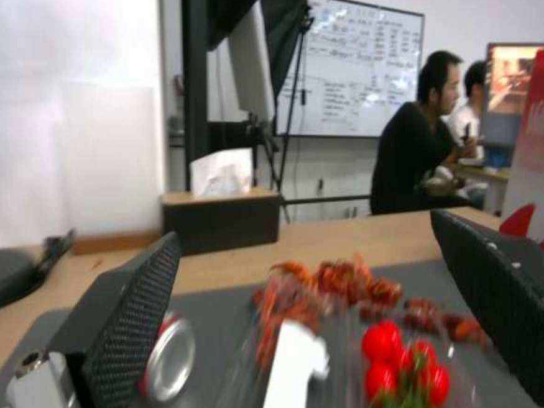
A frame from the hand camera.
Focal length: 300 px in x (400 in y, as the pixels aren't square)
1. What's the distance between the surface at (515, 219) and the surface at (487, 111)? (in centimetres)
That's roughly 112.5 cm.
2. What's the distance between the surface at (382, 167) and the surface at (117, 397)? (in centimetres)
That's roughly 206.1 cm.
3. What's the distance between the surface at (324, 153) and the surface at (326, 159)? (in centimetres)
That's roughly 4.9 cm.
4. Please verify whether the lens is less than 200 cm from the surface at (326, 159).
No.
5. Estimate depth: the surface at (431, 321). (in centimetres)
Somewhere near 36.3 cm.
